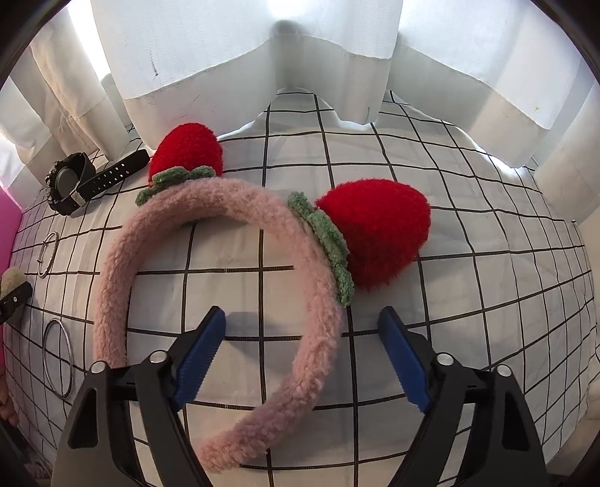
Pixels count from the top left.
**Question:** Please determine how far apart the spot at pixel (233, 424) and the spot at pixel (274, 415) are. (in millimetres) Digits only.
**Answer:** 40

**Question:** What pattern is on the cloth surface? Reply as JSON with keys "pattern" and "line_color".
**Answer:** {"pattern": "grid", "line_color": "black"}

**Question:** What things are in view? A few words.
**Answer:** Fuzzy headband, black watch, metal rings, white curtains, gripper jaws

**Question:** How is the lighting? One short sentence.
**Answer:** Bright light comes through the white curtains at the back.

